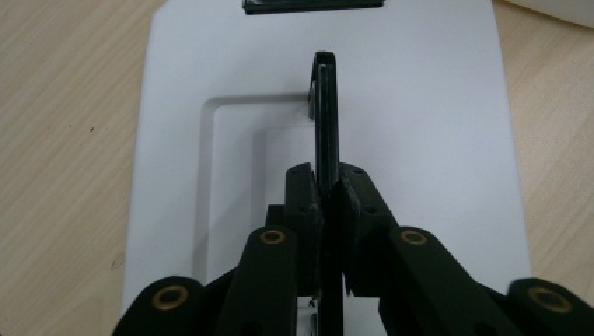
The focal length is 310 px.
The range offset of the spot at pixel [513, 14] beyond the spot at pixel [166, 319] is 11.8 cm.
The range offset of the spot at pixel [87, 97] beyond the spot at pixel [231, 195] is 4.0 cm.
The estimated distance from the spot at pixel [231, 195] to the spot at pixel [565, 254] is 16.5 cm.
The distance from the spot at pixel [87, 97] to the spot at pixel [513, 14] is 25.4 cm.
